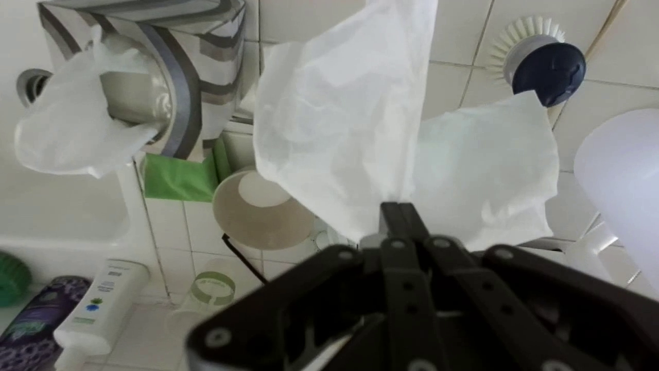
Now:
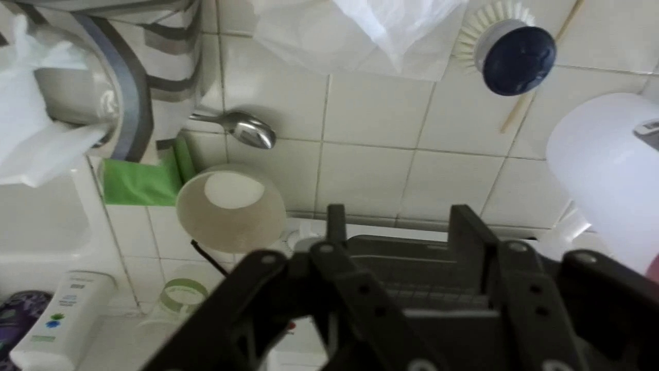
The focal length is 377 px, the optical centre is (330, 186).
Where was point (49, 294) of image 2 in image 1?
[88, 280]
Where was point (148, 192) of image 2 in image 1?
[186, 188]
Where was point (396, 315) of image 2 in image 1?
on the gripper
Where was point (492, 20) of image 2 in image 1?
[523, 35]
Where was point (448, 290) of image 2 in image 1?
hidden
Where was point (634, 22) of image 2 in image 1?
out of view
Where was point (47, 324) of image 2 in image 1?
[87, 308]
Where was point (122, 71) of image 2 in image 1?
[178, 76]
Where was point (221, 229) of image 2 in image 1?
[251, 225]
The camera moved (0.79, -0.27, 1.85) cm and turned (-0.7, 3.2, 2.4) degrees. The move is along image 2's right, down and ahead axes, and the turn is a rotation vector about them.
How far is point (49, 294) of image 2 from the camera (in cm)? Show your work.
Match in image 1: (88, 280)
Lens distortion: small
Corrected for the turn = (88, 280) rotated by (0.7, -3.2, -2.4) degrees = (62, 289)
Shift in x = 62 - 49 = 13 px
Pixels from centre = 62 - 330 = -268 px
Depth = (focal length * move right - pixels from centre * move ahead) / shift = (377 * 0.79 - (-268) * 1.85) / 13 = (297.83 - (-495.8)) / 13 = 793.63 / 13 = 61.0 cm
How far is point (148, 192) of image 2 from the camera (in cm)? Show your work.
Match in image 1: (186, 188)
Lens distortion: small
Corrected for the turn = (186, 188) rotated by (0.7, -3.2, -2.4) degrees = (161, 190)
Shift in x = 161 - 148 = 13 px
Pixels from centre = 161 - 330 = -169 px
Depth = (focal length * move right - pixels from centre * move ahead) / shift = (377 * 0.79 - (-169) * 1.85) / 13 = (297.83 - (-312.65)) / 13 = 610.48 / 13 = 47.0 cm
